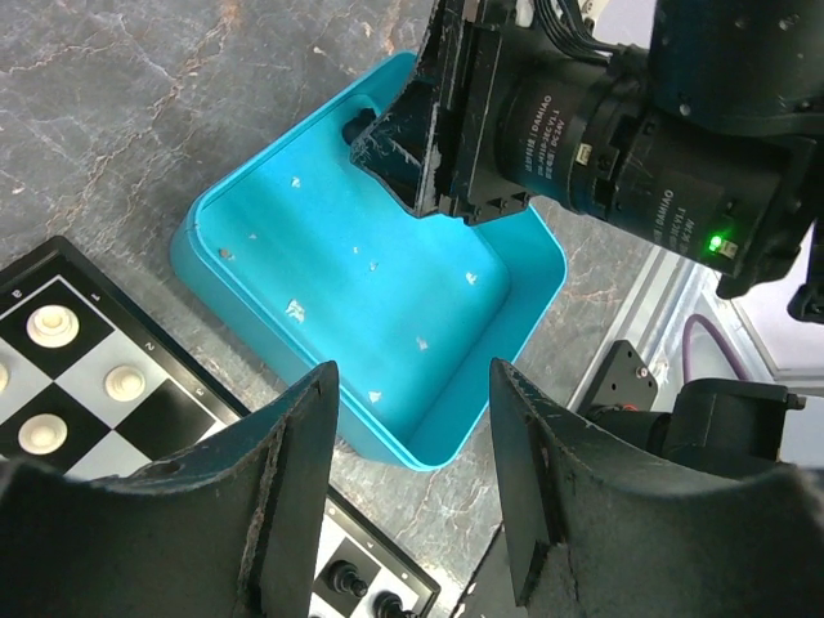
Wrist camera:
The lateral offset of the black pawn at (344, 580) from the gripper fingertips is 0.039 m left.
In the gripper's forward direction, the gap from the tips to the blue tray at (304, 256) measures 0.137 m.
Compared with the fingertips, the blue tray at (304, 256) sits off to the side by 0.066 m left.
